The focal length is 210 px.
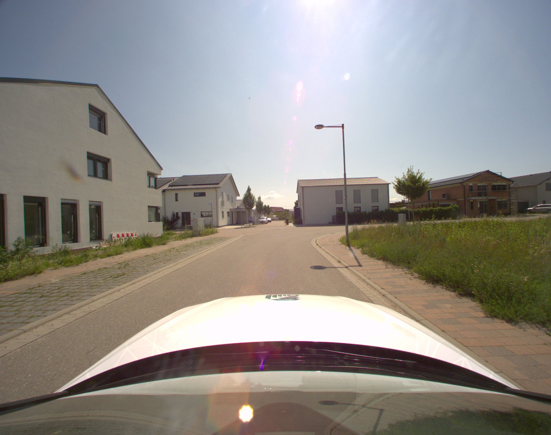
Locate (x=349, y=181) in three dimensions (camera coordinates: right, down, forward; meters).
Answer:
(11.74, -5.74, 34.54)

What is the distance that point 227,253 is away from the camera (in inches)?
348

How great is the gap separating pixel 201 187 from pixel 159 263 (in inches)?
1004

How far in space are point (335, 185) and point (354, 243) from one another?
78.6 ft

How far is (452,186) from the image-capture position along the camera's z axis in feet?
122

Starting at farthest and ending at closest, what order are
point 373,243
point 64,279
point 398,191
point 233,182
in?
point 233,182 > point 398,191 > point 373,243 > point 64,279

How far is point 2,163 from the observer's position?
8.15m

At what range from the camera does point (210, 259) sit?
768 cm

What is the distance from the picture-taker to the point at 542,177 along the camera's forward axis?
3798 centimetres

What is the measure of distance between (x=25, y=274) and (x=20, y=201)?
578 cm

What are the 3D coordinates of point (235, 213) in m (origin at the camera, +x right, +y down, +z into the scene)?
(-8.76, -0.44, 40.68)

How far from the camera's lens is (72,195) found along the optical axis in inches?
424

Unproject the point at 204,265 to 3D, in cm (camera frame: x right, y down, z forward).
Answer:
(-242, 157, 664)

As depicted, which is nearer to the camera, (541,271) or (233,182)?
(541,271)

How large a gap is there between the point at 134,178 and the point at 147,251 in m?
8.68

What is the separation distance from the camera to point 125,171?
46.9 feet

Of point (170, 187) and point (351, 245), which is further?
point (170, 187)

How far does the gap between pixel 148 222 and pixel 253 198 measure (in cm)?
1744

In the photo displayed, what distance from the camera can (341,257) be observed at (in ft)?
24.6

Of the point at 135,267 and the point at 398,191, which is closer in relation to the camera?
the point at 135,267

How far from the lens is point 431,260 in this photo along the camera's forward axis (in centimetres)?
464

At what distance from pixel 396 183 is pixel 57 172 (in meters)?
26.6

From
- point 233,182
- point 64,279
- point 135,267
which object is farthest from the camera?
point 233,182
